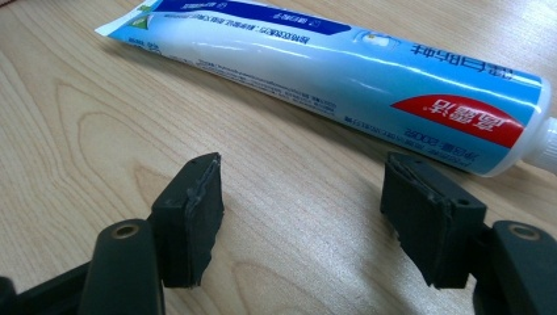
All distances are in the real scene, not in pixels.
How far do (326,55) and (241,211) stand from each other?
66 mm

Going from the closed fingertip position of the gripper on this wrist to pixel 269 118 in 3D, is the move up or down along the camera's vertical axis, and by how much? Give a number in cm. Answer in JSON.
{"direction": "up", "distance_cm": 2.4}

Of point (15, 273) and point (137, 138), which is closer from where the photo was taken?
point (15, 273)

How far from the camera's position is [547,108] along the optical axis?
86mm

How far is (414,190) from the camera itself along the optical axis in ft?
0.241

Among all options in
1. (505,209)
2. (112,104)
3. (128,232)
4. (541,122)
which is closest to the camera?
(128,232)

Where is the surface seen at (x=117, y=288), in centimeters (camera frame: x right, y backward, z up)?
(-2.7, -4.7, -2.2)

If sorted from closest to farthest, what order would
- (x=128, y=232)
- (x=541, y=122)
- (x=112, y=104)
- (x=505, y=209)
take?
(x=128, y=232)
(x=541, y=122)
(x=505, y=209)
(x=112, y=104)

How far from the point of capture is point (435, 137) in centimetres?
9.8

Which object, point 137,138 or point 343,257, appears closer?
point 343,257

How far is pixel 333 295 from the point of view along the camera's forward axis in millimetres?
93

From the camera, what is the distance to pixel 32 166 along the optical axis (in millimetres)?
118

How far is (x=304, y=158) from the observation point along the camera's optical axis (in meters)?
0.119

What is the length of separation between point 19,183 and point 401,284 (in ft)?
0.493

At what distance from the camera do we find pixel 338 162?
118 mm

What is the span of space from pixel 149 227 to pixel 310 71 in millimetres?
78

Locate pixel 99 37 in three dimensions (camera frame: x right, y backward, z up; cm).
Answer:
(-10.1, -16.0, 6.8)

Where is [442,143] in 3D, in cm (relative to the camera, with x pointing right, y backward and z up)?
(5.7, -9.8, 0.5)

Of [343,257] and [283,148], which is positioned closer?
[343,257]

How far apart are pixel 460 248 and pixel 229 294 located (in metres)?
0.069

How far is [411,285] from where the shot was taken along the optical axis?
0.094 metres

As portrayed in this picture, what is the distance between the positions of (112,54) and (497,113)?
175 mm

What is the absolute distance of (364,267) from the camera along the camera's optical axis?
0.097 metres

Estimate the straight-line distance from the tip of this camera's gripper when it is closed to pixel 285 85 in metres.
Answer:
0.036

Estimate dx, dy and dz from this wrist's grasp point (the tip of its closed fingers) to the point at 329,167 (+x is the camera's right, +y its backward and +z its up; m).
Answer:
(0.012, -0.004, 0.002)

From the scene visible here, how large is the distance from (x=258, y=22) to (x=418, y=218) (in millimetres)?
96

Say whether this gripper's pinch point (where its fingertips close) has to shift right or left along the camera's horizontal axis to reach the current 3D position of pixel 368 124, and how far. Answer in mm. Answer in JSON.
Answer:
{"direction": "right", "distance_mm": 25}
